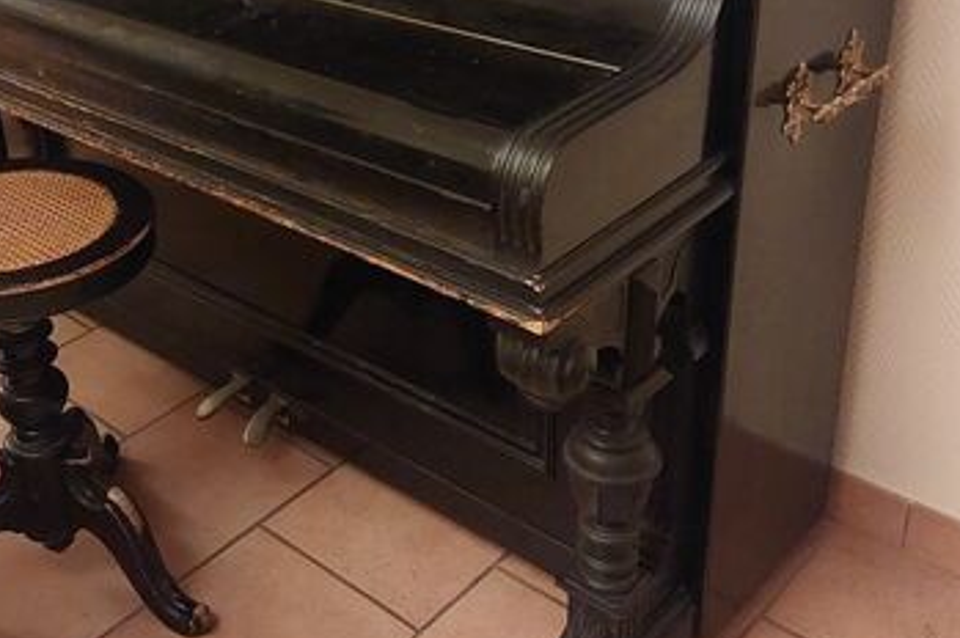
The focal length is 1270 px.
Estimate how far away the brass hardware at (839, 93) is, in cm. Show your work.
Endpoints: (781, 130), (889, 65)
True span: about 12.8 cm
Apparent span = sqrt((889 - 781)^2 + (130 - 65)^2) = 126 px
Distance = focal length * true span / apparent span = 1270 * 12.8 / 126 = 129.0 cm
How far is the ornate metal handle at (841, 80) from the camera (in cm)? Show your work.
Endpoints: (782, 133), (889, 66)
True span: about 12.8 cm
Apparent span = sqrt((889 - 782)^2 + (133 - 66)^2) = 126 px
Distance = focal length * true span / apparent span = 1270 * 12.8 / 126 = 129.0 cm
